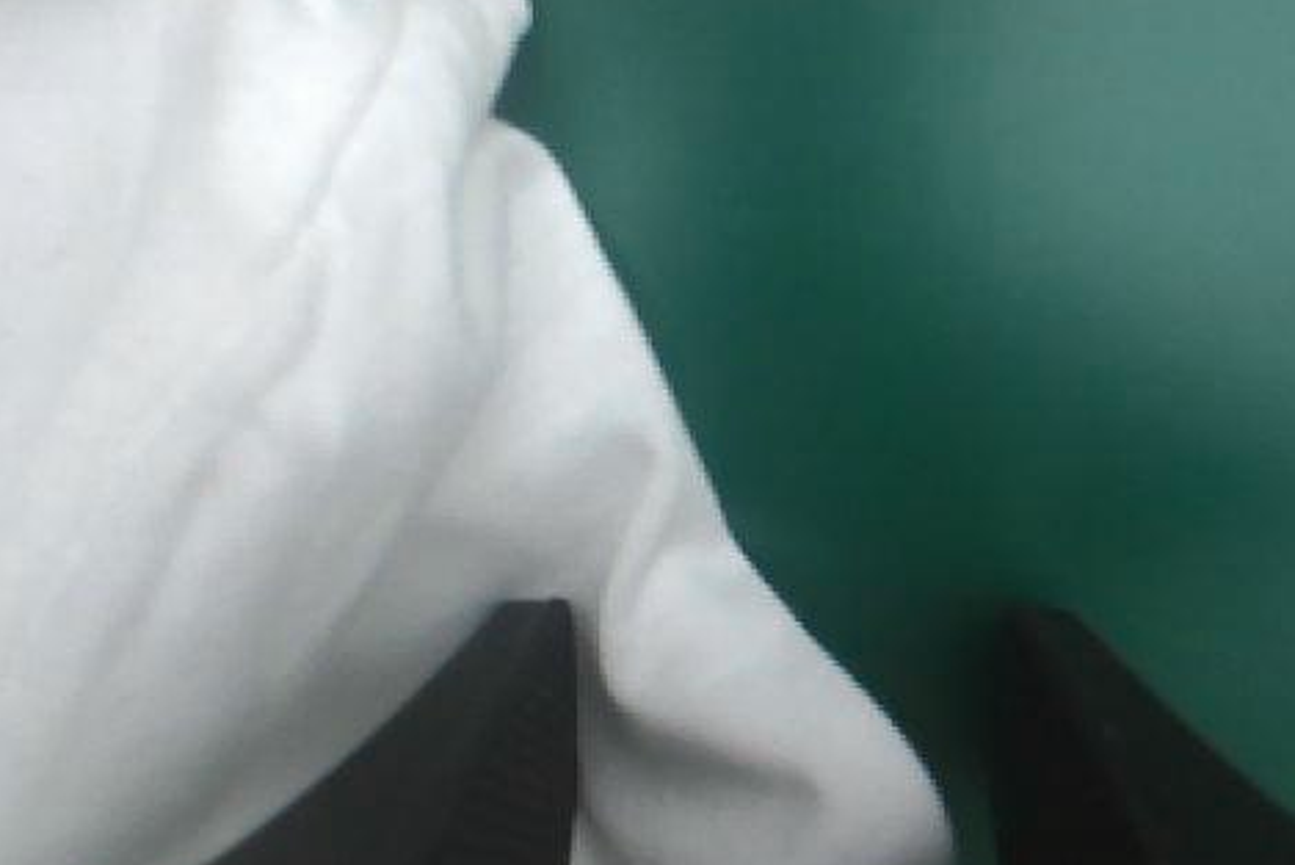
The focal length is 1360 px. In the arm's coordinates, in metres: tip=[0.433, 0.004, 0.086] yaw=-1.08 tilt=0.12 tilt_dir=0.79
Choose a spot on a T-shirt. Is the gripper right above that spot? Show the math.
T-shirt: pixel (774, 769)
Spot straight below the gripper: (784, 701)
Offset right in the image ≈ 0.000 m
Offset up in the image ≈ -0.007 m
Image right, in the arm's axes = (cos(yaw), sin(yaw)) = (cos(-1.08), sin(-1.08)) = (0.471, -0.882)
Image up, in the arm's axes = (-sin(yaw), cos(yaw)) = (0.882, 0.471)
Move = offset right × image right + offset up × image up = 0.000 × (0.471, -0.882) + (-0.007) × (0.882, 0.471) = (-0.006, -0.003) m
Target = tip + move = (0.433, 0.004) + (-0.006, -0.003) = (0.427, 0.001) m
Length of the move = √((-0.006)² + (-0.003)²) = 0.007 m
Lined up (within 0.02 m)? 0.007 < 0.02, so yes
